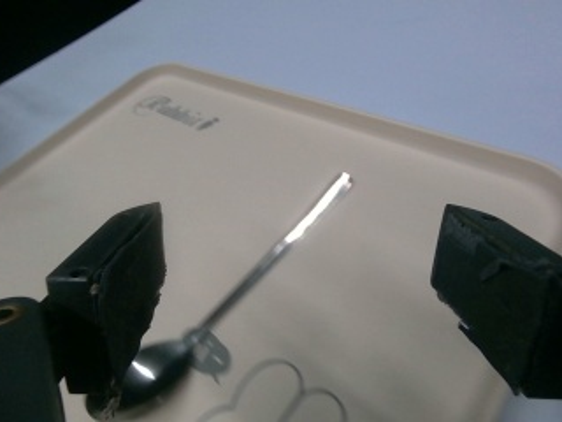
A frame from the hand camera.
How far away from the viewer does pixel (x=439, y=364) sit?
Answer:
163 mm.
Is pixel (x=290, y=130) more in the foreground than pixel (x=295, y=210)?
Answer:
No.
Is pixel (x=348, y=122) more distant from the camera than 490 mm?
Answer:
No.
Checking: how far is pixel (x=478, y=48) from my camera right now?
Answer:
308 mm.
